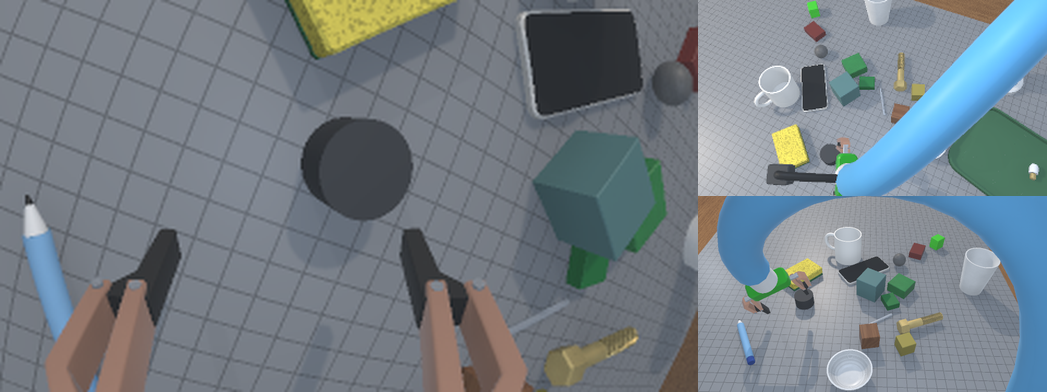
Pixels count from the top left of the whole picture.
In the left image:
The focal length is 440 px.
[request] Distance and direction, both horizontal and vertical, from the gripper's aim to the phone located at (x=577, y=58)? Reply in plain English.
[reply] Move the gripper 7.6 inches right and 2.3 inches up.
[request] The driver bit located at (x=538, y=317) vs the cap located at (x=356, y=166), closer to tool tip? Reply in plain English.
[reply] The cap is the closer one.
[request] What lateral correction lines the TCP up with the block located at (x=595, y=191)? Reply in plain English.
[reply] 6.9 inches right or so.
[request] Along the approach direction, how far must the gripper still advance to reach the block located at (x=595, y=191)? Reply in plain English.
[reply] 1.9 inches from the fingertips.
